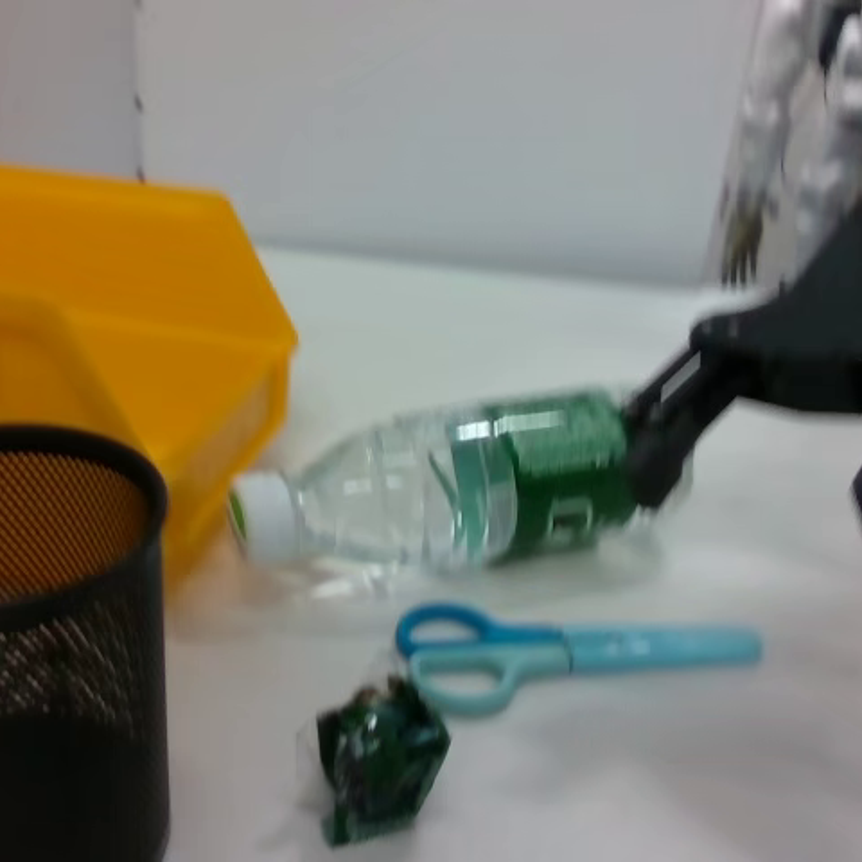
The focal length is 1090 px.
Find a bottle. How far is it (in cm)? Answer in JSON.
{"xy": [474, 485], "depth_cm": 40.2}
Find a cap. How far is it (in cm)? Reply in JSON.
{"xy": [264, 516], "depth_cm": 39.0}
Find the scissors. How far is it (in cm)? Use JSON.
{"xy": [519, 654], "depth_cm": 37.5}
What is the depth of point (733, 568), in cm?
45.9
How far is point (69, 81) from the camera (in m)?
0.679
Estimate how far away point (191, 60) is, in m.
0.779
